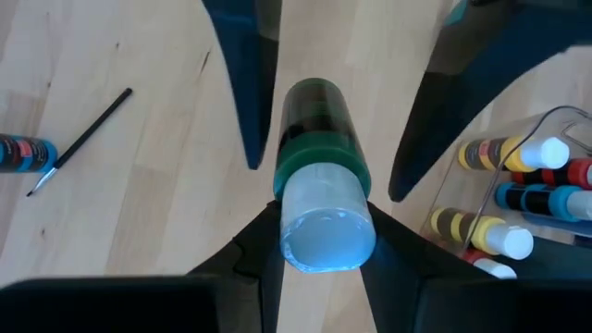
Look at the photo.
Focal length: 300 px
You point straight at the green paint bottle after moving 0 centimeters left and 2 centimeters up.
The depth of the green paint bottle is 9 centimeters.
